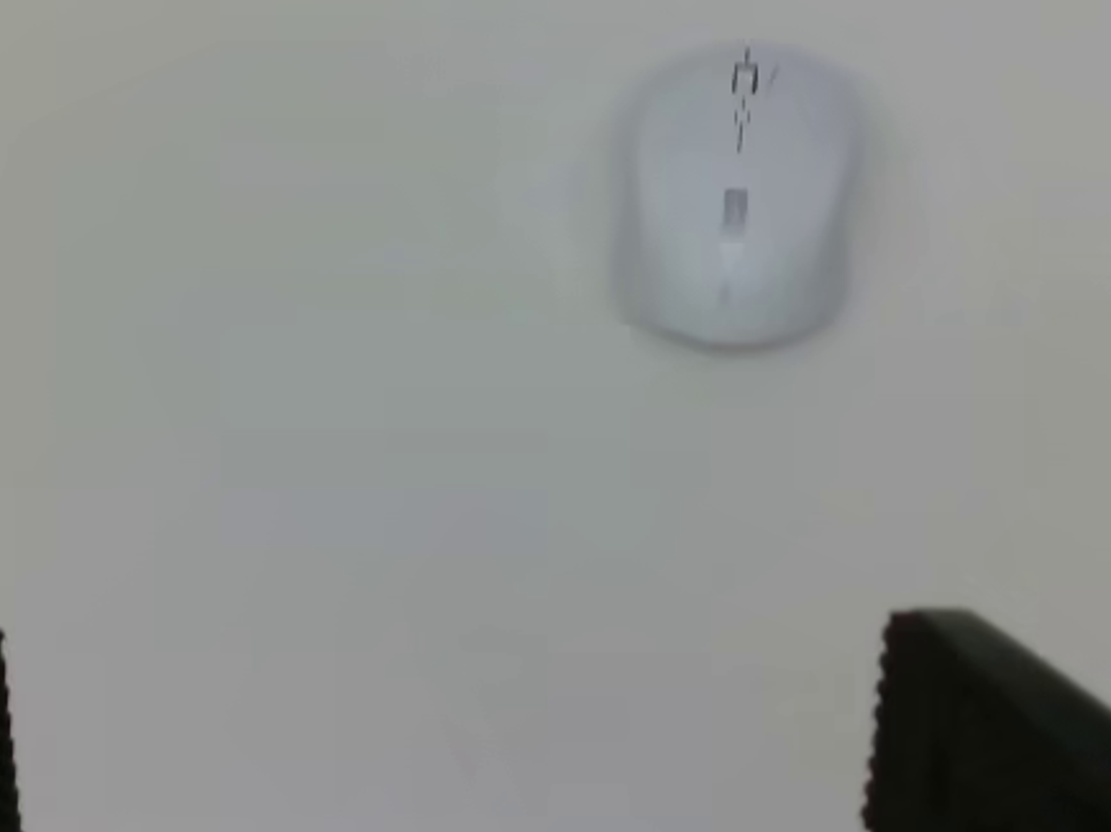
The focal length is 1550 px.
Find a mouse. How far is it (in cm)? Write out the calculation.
Pixel: (738, 154)
Edges: (622, 183), (848, 206)
Size in the image = sqrt((848 - 622)**2 + (206 - 183)**2) = 227 px
Actual size ~ 6.4 cm
Distance = focal length * actual size / size in the image = 1550 * 6.4 / 227 = 43.7 cm
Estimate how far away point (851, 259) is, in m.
0.44
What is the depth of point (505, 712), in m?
0.39
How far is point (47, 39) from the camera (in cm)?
52.0
